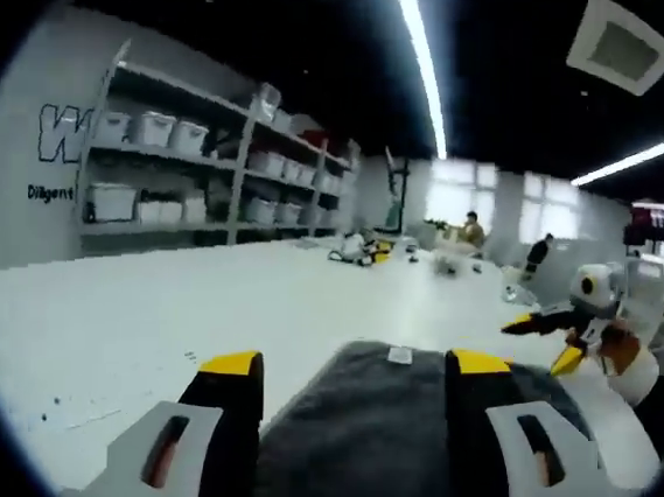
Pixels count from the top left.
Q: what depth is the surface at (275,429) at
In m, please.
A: 0.172 metres.
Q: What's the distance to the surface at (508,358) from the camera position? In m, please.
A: 0.296 metres.
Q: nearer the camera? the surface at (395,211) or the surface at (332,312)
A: The surface at (332,312).
